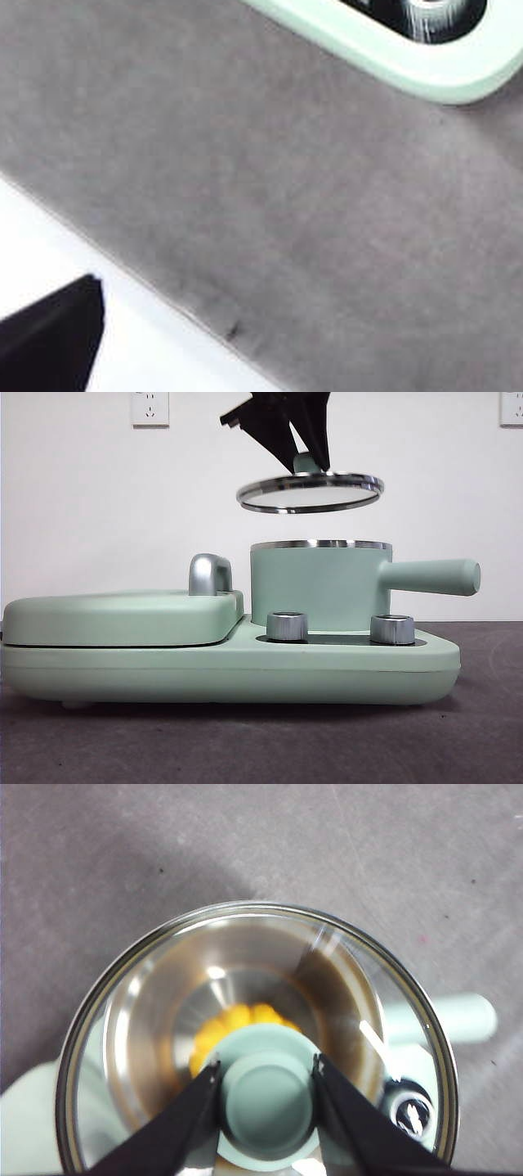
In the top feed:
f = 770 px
[request] Give me the depth of point x=343, y=3. (Unit: metres) Just the number.
[reply] 0.372
[request] Compute the depth of point x=40, y=163 in camera coordinates. (Unit: metres) Just the number.
[reply] 0.451
[request] How far from the camera would you say point x=57, y=76 is (metres)? Just the number.
[reply] 0.468
[request] I'd like the distance from the camera to point x=439, y=207. (Unit: metres) Just the number.
[reply] 0.382
[request] what depth is point x=233, y=123 at
(Unit: metres) Just the number.
[reply] 0.428
[request] What's the distance to point x=188, y=224 from the camera position (metres)? Just the number.
[reply] 0.415
[request] Report the depth value at point x=346, y=313. (Unit: metres) Just the number.
[reply] 0.378
[request] How far apart are point x=233, y=123 and point x=188, y=224 in real space, point to point (metres)? Just the number.
[reply] 0.059
